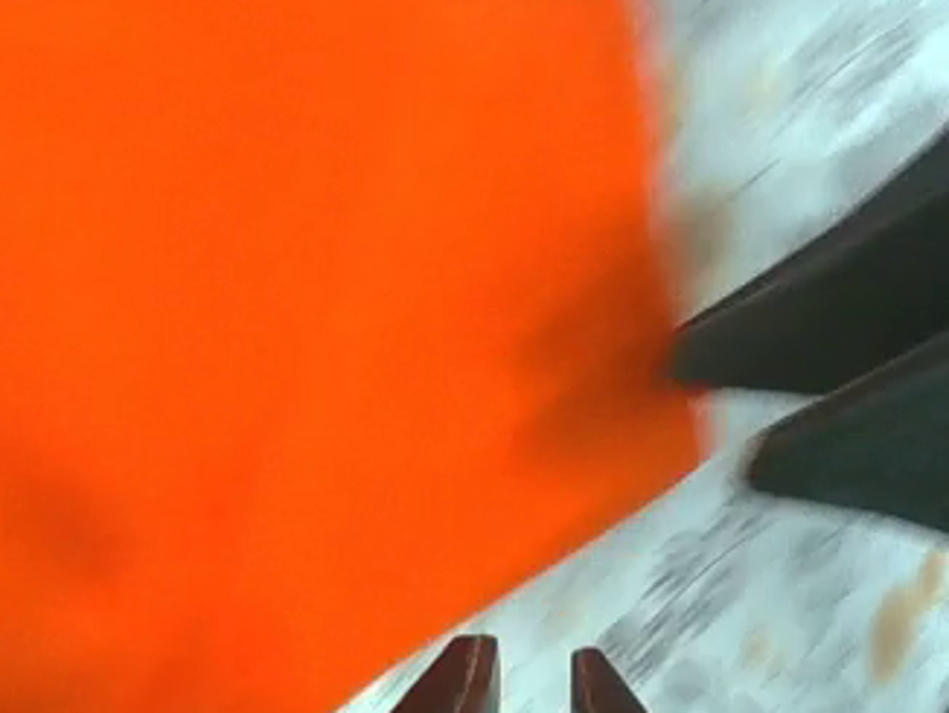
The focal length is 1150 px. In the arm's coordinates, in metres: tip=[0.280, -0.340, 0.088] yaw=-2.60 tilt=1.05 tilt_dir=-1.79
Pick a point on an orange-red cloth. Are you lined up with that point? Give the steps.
Orange-red cloth: at (147, 301)
Where the gripper would land, going straight down: (251, 593)
Gap right in the image ~ -0.015 m
Gap up in the image ~ 0.047 m
Image right, in the arm's axes = (cos(yaw), sin(yaw)) = (cos(-2.60), sin(-2.60)) = (-0.857, -0.516)
Image up, in the arm's axes = (-sin(yaw), cos(yaw)) = (0.516, -0.857)
Move = gap right * image right + gap up * image up = -0.015 * (-0.857, -0.516) + 0.047 * (0.516, -0.857) = (0.037, -0.033) m
Goal = tip + move = (0.280, -0.340) + (0.037, -0.033) = (0.317, -0.373) m
Length of the move = sqrt(0.037**2 + (-0.033)**2) = 0.050 m
Lined up (within 0.02 m)? 0.050 >= 0.02, so no
